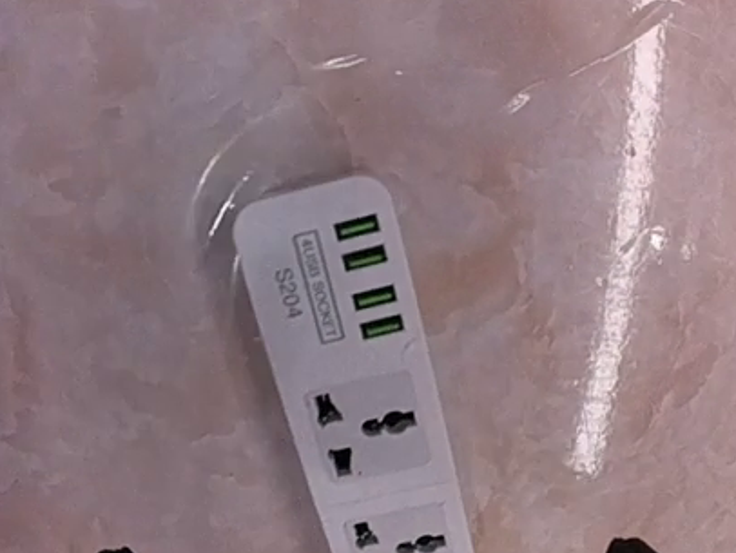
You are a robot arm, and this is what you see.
Report the depth value at the spot at pixel x=19, y=144. [centimeters]

21.1

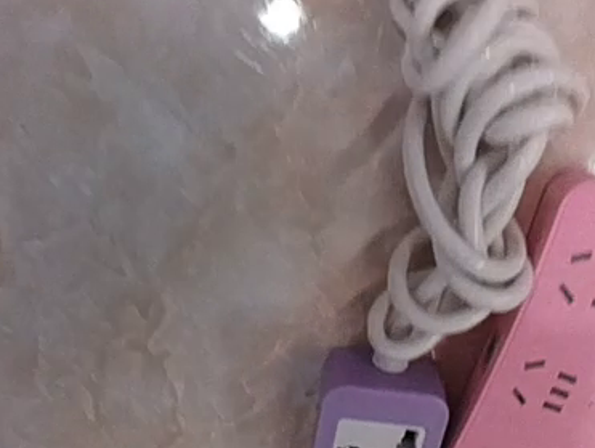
Report the depth value at the spot at pixel x=178, y=267. [centimeters]

22.9

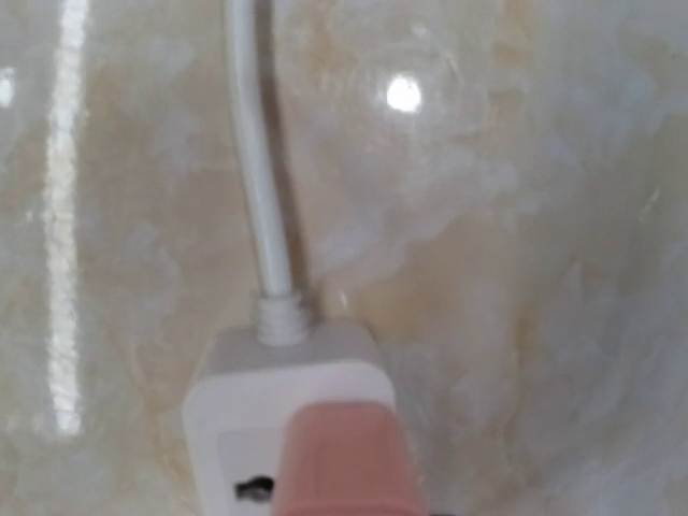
Report the depth value at the spot at pixel x=418, y=95. [centimeters]

13.7

